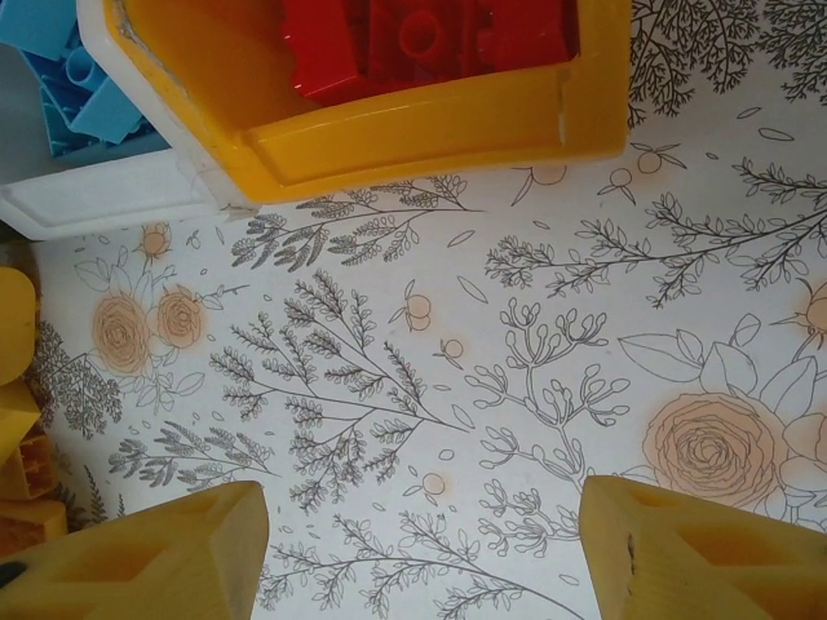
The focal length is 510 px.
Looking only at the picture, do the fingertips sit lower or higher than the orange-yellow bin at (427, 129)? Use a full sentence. The fingertips are lower in the picture.
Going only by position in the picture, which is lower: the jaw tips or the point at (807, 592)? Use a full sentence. In the picture, the point at (807, 592) appears lower than the jaw tips.
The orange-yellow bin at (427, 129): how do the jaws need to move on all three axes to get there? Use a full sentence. Using the gripper's own axes, the move from the fingertips to the orange-yellow bin at (427, 129) is 0.2 cm right, 5.8 cm up and 7.7 cm forward.
